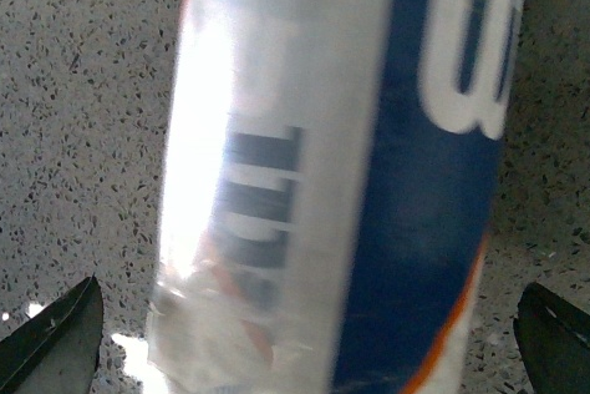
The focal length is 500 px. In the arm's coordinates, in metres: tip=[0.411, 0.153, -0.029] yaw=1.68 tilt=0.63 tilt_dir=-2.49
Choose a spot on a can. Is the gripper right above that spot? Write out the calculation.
Can: pixel (346, 165)
Spot straight below the gripper: (298, 294)
Error right in the image ≈ 0.014 m
Error up in the image ≈ 0.025 m
Image right, in the arm's axes = (cos(yaw), sin(yaw)) = (cos(1.68), sin(1.68)) = (-0.109, 0.994)
Image up, in the arm's axes = (-sin(yaw), cos(yaw)) = (-0.994, -0.109)
Move = error right · image right + error up · image up = 0.014 · (-0.109, 0.994) + 0.025 · (-0.994, -0.109) = (-0.026, 0.011) m
Target = tip + move = (0.411, 0.153) + (-0.026, 0.011) = (0.385, 0.164) m
Length of the move = √((-0.026)² + 0.011²) = 0.028 m
Lined up (within 0.02 m)? 0.028 ≥ 0.02, so no
